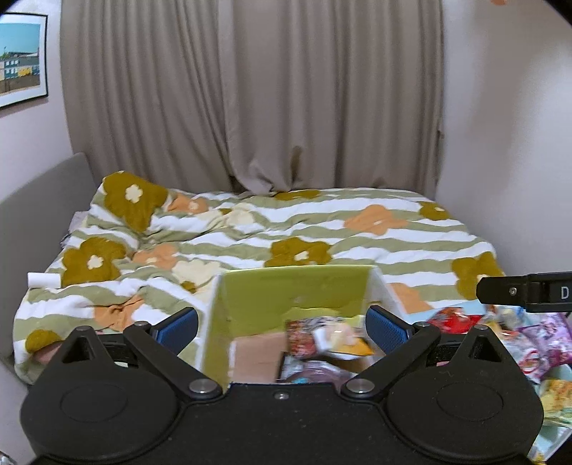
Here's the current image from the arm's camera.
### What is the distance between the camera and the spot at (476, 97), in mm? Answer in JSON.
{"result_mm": 902}

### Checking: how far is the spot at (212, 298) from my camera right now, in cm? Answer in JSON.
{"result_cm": 34.7}

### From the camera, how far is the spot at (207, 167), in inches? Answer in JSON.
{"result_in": 54.0}

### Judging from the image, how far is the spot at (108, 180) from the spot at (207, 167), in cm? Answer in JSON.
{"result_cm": 56.5}

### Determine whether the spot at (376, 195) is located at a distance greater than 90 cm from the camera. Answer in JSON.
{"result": true}

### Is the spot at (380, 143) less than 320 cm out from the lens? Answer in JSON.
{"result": true}

